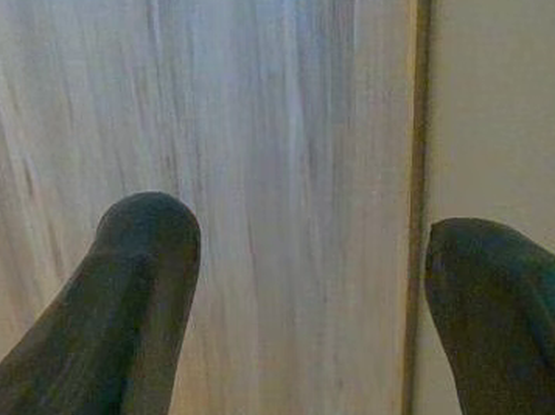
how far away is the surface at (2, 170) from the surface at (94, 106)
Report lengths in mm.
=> ~62 millimetres
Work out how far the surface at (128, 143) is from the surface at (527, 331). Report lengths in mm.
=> ~272 millimetres
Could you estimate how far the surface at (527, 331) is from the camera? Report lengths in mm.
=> ~70 millimetres
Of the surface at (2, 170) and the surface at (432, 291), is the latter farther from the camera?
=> no
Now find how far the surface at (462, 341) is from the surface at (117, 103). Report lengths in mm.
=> ~252 millimetres
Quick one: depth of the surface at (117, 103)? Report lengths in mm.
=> ~308 millimetres
